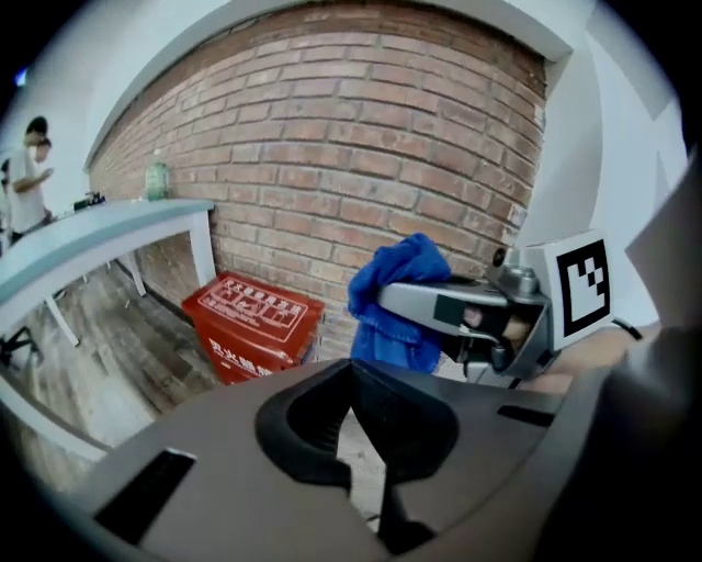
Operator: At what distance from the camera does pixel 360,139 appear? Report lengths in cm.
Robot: 32.1 cm.
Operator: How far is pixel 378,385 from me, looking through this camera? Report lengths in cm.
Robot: 7.7 cm.
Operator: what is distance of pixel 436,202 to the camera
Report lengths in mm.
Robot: 351 mm.
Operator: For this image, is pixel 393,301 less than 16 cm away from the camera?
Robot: Yes.
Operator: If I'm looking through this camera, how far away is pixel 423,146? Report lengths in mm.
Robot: 302 mm.
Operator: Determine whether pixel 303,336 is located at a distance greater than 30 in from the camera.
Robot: No.
